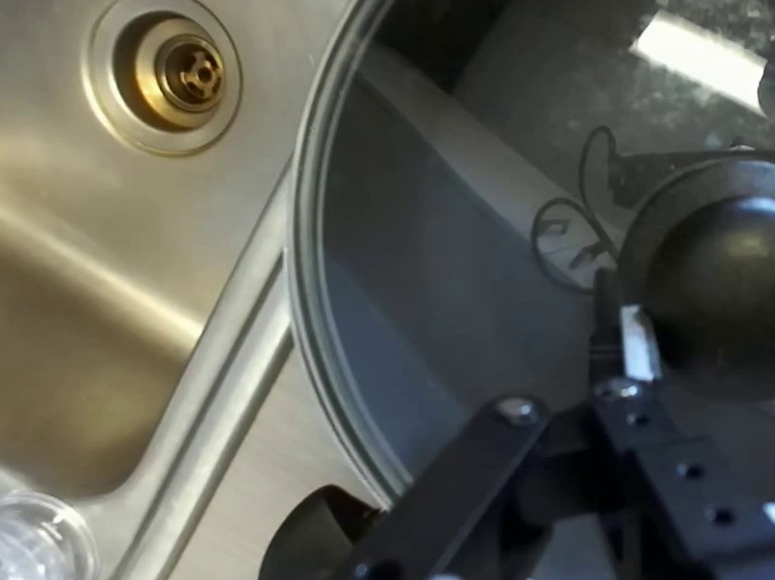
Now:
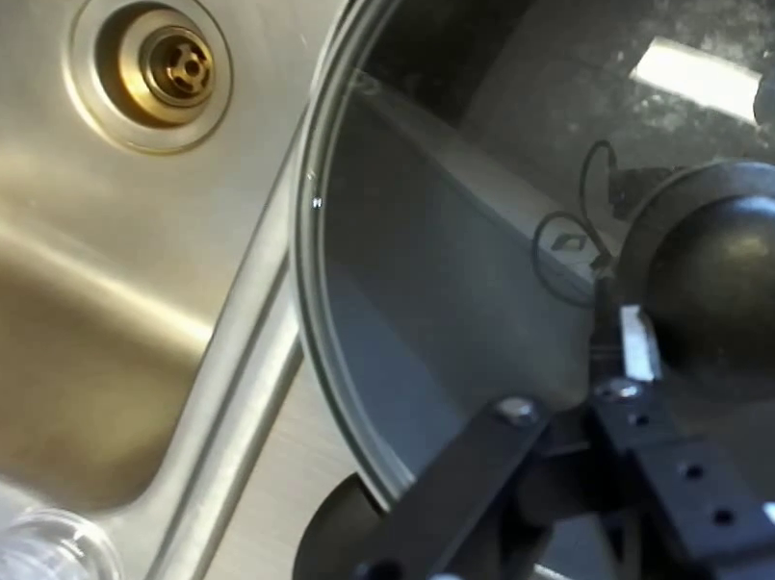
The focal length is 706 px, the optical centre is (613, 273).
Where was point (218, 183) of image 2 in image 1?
[220, 187]
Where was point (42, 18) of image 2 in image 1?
[65, 19]
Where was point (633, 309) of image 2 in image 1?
moved
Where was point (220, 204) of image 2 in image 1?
[221, 207]
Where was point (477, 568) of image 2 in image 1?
on the gripper
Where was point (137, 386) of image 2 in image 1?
[127, 377]
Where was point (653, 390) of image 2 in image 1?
on the gripper
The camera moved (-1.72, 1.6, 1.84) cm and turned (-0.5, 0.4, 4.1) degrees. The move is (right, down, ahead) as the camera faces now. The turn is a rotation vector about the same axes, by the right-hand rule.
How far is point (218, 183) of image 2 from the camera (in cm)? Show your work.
Match in image 1: (220, 187)
Lens distortion: small
With the camera's turn undone = (220, 187) rotated by (0.5, -0.4, -4.1) degrees = (208, 209)
Disparity in y = 209 - 183 = 26 px
Pixels from centre = 209 - 273 = -64 px
Depth = (focal length × move down - pixels from centre × move ahead) / disparity = (706 × 1.6 - (-64) × 1.84) / 26 = (1129.6 - (-117.76)) / 26 = 1247.36 / 26 = 48.0 cm
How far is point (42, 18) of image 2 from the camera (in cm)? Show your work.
Match in image 1: (65, 19)
Lens distortion: small
With the camera's turn undone = (65, 19) rotated by (0.5, -0.4, -4.1) degrees = (38, 51)
Disparity in y = 51 - 18 = 33 px
Pixels from centre = 51 - 273 = -222 px
Depth = (focal length × move down - pixels from centre × move ahead) / disparity = (706 × 1.6 - (-222) × 1.84) / 33 = (1129.6 - (-408.48)) / 33 = 1538.08 / 33 = 46.6 cm
